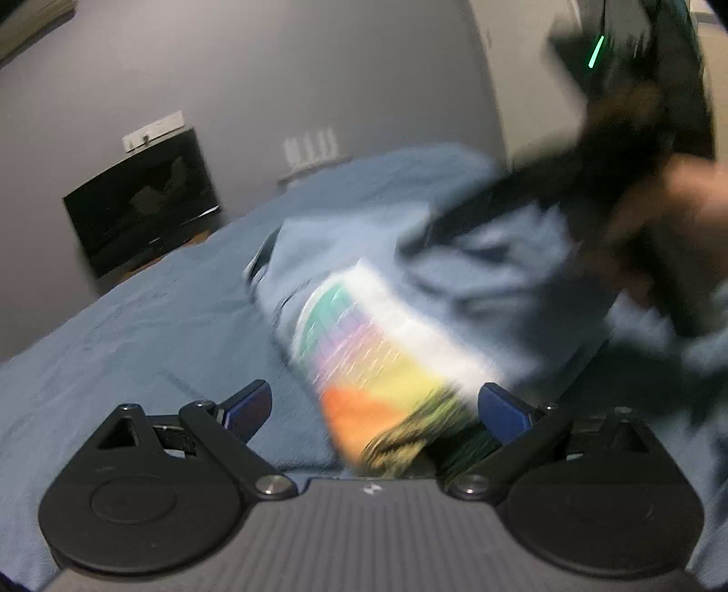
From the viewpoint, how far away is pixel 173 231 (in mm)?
1401

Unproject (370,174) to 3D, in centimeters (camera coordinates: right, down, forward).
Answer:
(0.1, -32.8, 83.9)

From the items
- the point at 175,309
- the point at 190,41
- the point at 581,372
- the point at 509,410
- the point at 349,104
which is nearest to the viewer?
the point at 509,410

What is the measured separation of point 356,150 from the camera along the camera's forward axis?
1831 millimetres

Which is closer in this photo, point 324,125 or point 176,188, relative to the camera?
point 176,188

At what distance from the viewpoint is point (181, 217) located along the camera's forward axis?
140.4 centimetres

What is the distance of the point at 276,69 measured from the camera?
146.3 cm

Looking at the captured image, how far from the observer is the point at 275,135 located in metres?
1.599

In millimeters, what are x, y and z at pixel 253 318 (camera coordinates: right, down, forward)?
(-150, 22, 422)

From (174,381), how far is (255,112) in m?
1.634

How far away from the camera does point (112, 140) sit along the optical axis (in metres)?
1.180

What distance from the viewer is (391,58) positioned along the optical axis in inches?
67.56

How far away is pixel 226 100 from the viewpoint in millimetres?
1410

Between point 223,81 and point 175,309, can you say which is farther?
point 223,81

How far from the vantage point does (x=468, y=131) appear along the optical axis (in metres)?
2.157

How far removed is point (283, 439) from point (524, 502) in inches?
9.25

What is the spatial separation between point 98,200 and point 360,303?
63.50 inches

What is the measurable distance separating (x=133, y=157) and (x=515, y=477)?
173.3cm

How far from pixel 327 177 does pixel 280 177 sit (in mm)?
895

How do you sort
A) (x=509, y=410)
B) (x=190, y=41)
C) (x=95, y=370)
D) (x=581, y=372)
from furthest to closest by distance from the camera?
(x=190, y=41) → (x=95, y=370) → (x=581, y=372) → (x=509, y=410)

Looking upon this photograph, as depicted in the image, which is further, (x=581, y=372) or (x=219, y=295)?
(x=219, y=295)

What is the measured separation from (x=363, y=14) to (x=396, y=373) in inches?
87.54

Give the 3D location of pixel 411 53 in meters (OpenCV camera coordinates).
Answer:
(0.263, -1.597, 1.757)
